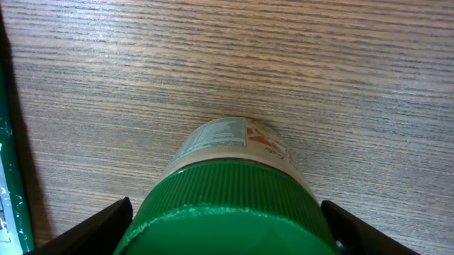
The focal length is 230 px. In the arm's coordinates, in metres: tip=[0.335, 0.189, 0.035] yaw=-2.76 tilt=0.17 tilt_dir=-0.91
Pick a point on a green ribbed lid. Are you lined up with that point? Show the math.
Green ribbed lid: pixel (229, 207)
Going straight down, the gripper lands at: (228, 165)
Error right in the image ≈ 0.003 m
Error up in the image ≈ 0.024 m, after correcting for the viewing angle (in raw pixels, the point is below the landing spot)
Image right, in the arm's axes = (cos(yaw), sin(yaw)) = (cos(-2.76), sin(-2.76)) = (-0.928, -0.372)
Image up, in the arm's axes = (-sin(yaw), cos(yaw)) = (0.372, -0.928)
Move = error right * image right + error up * image up = 0.003 * (-0.928, -0.372) + 0.024 * (0.372, -0.928) = (0.006, -0.023) m
Goal = tip + move = (0.335, 0.189) + (0.006, -0.023) = (0.341, 0.166) m
Length of the move = sqrt(0.006^2 + (-0.023)^2) = 0.024 m
Lined up (within 0.02 m)? 0.024 >= 0.02, so no
